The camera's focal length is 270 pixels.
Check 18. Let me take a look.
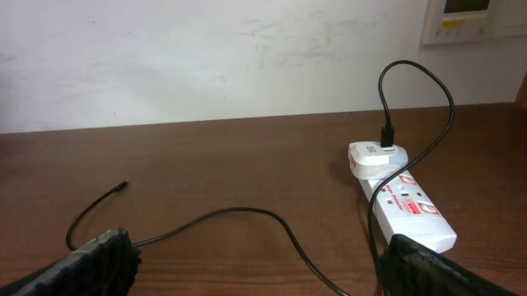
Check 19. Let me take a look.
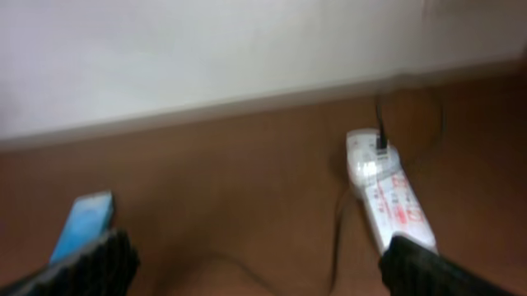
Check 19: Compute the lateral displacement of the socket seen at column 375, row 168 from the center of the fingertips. Probably 15.9 cm right.
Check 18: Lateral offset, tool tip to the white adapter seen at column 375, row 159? Just about 14.6 cm right.
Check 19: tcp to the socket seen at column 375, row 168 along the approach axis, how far The socket seen at column 375, row 168 is 25.7 cm ahead.
